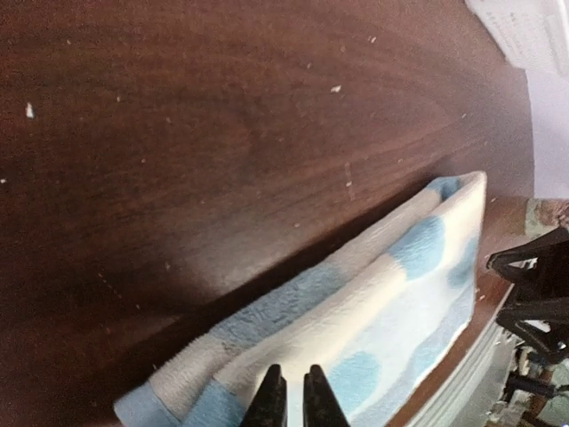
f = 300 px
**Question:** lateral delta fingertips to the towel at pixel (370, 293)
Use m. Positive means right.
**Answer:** 0.031

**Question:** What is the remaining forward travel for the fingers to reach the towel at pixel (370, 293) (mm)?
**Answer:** 34

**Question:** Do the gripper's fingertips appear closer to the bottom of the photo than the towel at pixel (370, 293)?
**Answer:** yes

